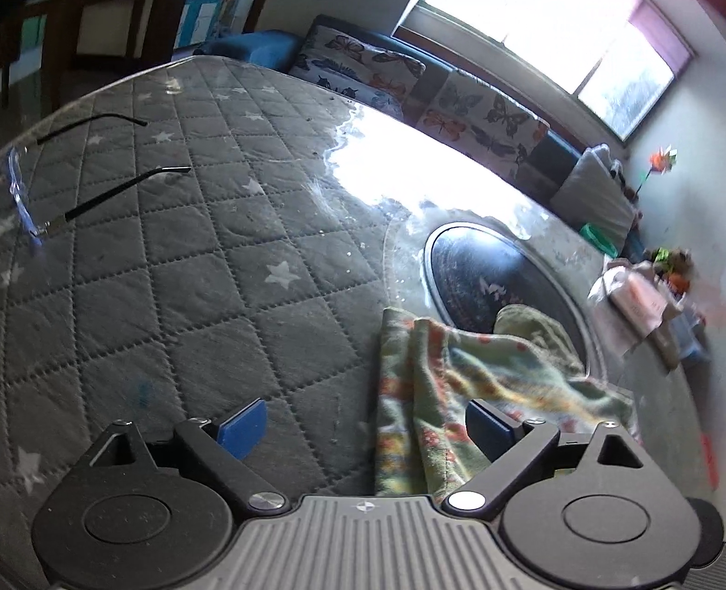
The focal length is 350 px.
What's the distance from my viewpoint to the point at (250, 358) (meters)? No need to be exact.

0.19 meters.

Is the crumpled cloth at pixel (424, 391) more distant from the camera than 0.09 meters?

Yes.

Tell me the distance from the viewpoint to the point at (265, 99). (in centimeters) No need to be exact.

42 centimeters.

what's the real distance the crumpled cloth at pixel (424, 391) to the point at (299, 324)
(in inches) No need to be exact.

3 inches.

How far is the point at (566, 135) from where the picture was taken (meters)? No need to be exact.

1.97 meters.

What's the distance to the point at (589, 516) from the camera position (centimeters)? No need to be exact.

4 centimeters.

